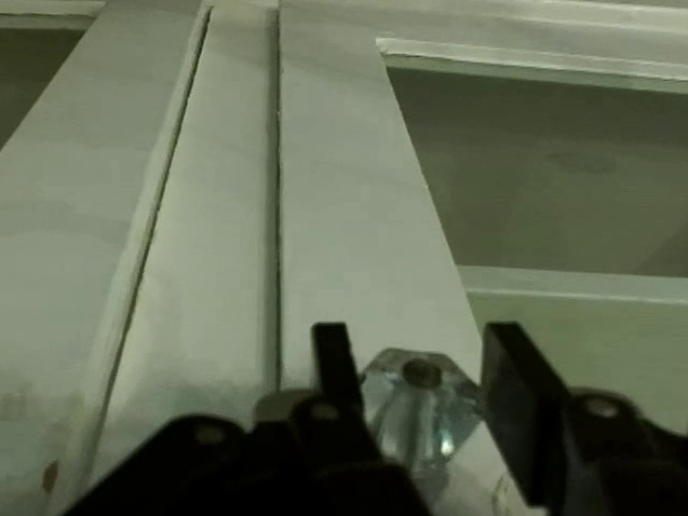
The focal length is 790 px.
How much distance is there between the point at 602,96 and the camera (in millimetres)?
579

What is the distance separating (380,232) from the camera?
263 millimetres

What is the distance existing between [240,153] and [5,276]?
141 mm

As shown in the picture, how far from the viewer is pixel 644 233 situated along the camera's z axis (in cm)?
65.1

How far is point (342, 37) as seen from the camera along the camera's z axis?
449 millimetres

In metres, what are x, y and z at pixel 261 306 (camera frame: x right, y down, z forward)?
(-0.026, 0.015, 0.244)

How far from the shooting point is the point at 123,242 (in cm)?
24.5

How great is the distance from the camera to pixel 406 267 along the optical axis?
247 millimetres

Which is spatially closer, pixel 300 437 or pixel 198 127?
pixel 300 437

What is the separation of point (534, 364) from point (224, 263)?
13.9cm

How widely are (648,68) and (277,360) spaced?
41.3cm

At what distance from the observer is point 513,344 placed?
0.517 ft

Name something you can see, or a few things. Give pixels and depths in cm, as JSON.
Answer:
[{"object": "twin door", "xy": [86, 144], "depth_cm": 30.2}]

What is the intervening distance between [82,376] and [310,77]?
0.23m

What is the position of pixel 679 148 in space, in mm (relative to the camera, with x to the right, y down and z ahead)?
(246, -81, 609)

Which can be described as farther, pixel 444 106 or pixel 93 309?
pixel 444 106

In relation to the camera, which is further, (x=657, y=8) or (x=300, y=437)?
(x=657, y=8)

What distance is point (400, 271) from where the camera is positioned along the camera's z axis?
0.800 ft
